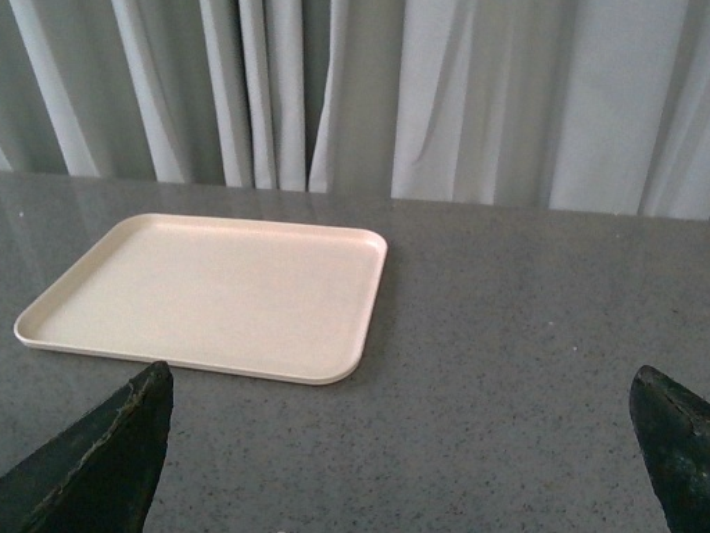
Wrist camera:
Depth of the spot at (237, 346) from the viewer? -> Roughly 46.4 centimeters.
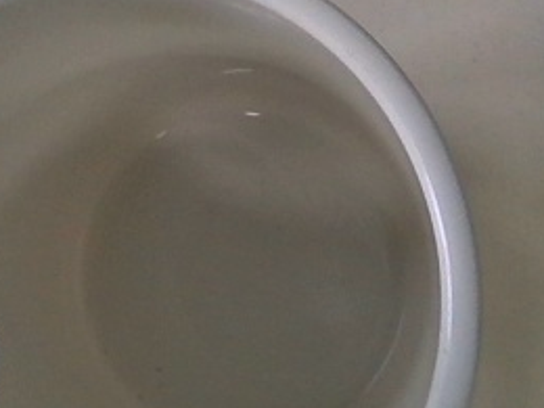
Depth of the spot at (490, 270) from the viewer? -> Roughly 18.1 centimeters.
